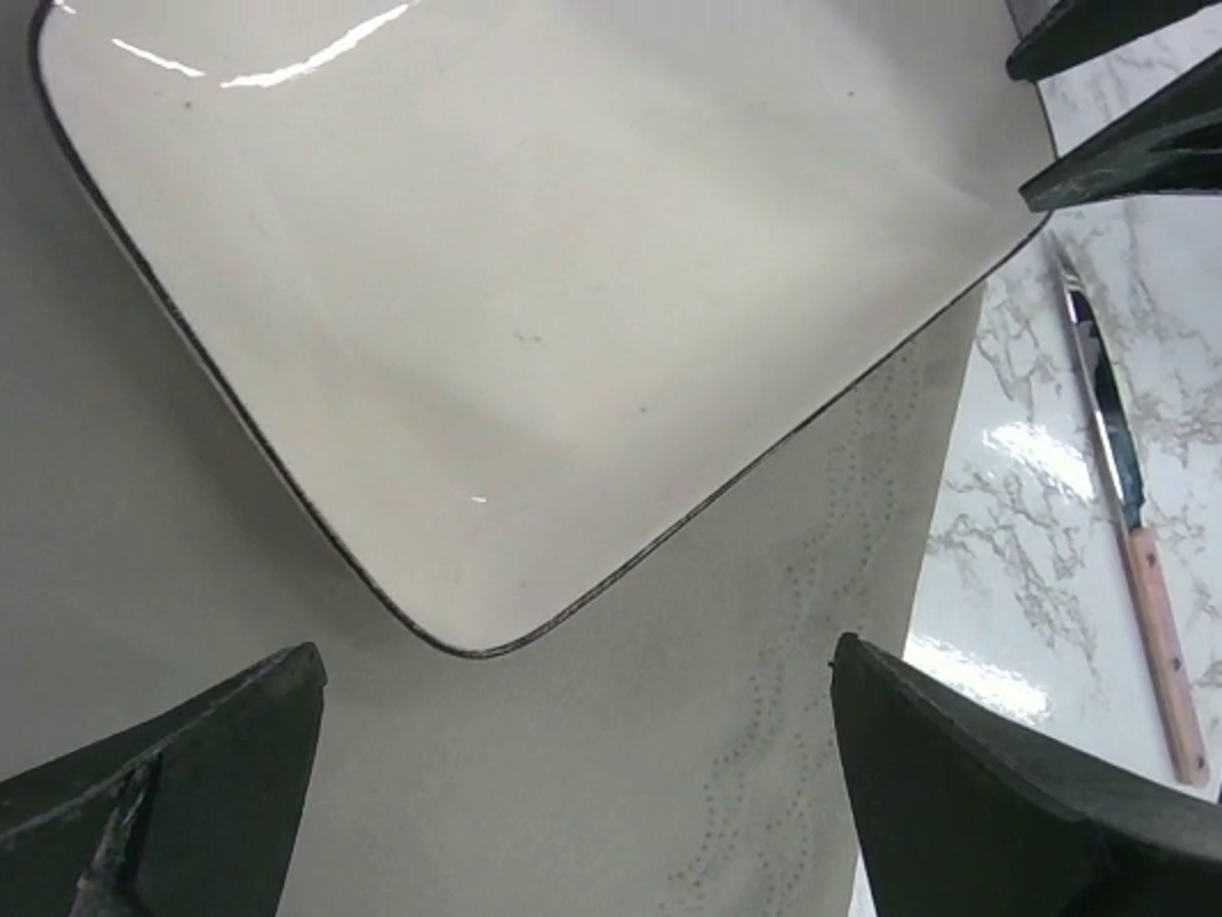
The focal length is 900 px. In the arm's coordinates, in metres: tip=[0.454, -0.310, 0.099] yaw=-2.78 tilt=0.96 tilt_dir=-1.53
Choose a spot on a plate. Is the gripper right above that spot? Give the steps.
Plate: pixel (514, 264)
Going straight down, the gripper lands at: (474, 640)
Gap right in the picture ≈ 0.016 m
Gap up in the picture ≈ 0.090 m
Picture right, in the arm's axes = (cos(yaw), sin(yaw)) = (cos(-2.78), sin(-2.78)) = (-0.935, -0.354)
Picture up, in the arm's axes = (-sin(yaw), cos(yaw)) = (0.354, -0.935)
Move = gap right × picture right + gap up × picture up = 0.016 × (-0.935, -0.354) + 0.090 × (0.354, -0.935) = (0.017, -0.090) m
New position = tip + move = (0.454, -0.310) + (0.017, -0.090) = (0.471, -0.400) m
Distance to move = √(0.017² + (-0.090)²) = 0.092 m
Lined up (within 0.02 m)? 0.092 ≥ 0.02, so no
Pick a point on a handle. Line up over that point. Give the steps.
Handle: pixel (1142, 555)
Going straight down, the gripper lands at: (474, 640)
Gap right in the picture ≈ 0.284 m
Gap up in the picture ≈ 0.018 m
Picture right, in the arm's axes = (cos(yaw), sin(yaw)) = (cos(-2.78), sin(-2.78)) = (-0.935, -0.354)
Picture up, in the arm's axes = (-sin(yaw), cos(yaw)) = (0.354, -0.935)
Move = gap right × picture right + gap up × picture up = 0.284 × (-0.935, -0.354) + 0.018 × (0.354, -0.935) = (-0.259, -0.117) m
New position = tip + move = (0.454, -0.310) + (-0.259, -0.117) = (0.195, -0.427) m
Distance to move = √((-0.259)² + (-0.117)²) = 0.284 m
Already lined up (within 0.02 m)? 0.284 ≥ 0.02, so no
